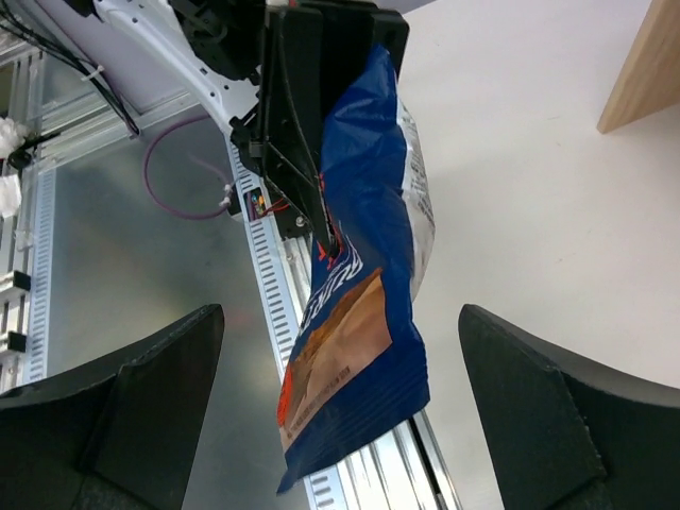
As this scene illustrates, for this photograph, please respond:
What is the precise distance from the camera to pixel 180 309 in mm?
584

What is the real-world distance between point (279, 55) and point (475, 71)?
1.720 feet

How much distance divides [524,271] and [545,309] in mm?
51

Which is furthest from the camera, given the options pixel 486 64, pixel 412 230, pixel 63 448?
pixel 486 64

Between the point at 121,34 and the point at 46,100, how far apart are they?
0.360 metres

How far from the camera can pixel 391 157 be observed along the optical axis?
0.175m

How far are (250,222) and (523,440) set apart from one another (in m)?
0.561

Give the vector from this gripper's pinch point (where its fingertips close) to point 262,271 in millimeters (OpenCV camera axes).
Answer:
(-111, -3, 429)

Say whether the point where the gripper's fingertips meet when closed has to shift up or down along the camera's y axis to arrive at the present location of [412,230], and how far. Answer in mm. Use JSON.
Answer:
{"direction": "up", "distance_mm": 30}

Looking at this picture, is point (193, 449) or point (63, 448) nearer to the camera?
point (63, 448)

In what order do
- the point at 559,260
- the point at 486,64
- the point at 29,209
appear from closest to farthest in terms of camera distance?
1. the point at 559,260
2. the point at 486,64
3. the point at 29,209

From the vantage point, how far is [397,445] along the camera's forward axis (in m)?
0.448

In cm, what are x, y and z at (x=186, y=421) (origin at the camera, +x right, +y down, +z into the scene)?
(-4.4, 4.5, 11.6)

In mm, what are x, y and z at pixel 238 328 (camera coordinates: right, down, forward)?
(-140, 92, 551)

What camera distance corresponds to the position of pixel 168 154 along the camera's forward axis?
72.5cm

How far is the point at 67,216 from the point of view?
72.1 centimetres

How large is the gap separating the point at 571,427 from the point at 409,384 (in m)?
0.045

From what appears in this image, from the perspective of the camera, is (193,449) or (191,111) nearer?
(193,449)

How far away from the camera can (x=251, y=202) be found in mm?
634

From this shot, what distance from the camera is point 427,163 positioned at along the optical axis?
23.33 inches

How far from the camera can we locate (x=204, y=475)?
48.1 cm

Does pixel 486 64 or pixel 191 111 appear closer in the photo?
pixel 486 64

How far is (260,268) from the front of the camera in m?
0.581

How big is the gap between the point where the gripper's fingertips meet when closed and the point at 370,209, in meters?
0.040

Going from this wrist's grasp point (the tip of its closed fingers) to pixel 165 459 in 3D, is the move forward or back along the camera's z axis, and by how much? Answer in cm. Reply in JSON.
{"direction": "back", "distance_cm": 4.7}

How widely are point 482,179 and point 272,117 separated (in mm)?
395

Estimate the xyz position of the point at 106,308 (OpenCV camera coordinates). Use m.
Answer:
(-0.354, 0.073, 0.616)
